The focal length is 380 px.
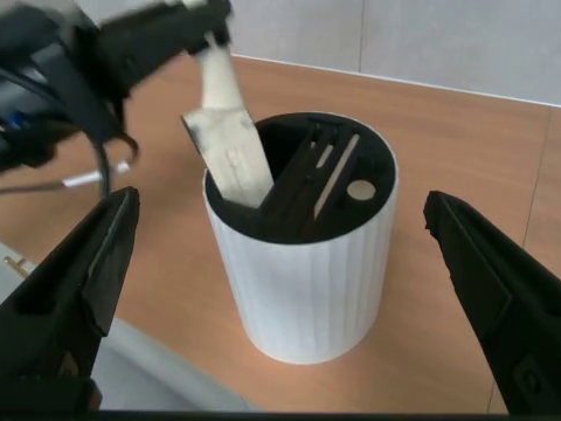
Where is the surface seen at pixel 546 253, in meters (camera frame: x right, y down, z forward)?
(0.315, 0.051, 0.470)

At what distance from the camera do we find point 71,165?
2.357ft

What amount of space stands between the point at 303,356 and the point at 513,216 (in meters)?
0.339

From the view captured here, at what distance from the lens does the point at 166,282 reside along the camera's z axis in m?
0.496

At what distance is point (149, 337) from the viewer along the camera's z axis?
44.4 cm

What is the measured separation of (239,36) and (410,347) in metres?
0.678

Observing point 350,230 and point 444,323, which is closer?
point 350,230

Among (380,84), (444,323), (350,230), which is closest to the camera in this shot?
(350,230)

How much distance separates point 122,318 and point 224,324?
0.437 feet

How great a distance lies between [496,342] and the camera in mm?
97

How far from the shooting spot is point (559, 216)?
0.506 meters

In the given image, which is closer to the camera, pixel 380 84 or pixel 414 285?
pixel 414 285

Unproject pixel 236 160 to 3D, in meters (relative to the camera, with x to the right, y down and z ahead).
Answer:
(-0.035, -0.038, 0.293)

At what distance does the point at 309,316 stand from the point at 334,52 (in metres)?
0.557

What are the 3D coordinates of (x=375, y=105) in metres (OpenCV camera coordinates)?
(0.168, -0.186, 0.688)

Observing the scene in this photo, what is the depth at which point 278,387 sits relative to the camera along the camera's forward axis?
38.9 centimetres

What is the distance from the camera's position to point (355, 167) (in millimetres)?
317

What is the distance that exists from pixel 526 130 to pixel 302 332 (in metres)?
0.498

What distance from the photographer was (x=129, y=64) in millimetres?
231

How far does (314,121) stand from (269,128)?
0.041 metres

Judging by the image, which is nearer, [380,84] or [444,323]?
[444,323]

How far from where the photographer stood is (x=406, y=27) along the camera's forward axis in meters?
0.629

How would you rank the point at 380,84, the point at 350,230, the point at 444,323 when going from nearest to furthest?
the point at 350,230, the point at 444,323, the point at 380,84
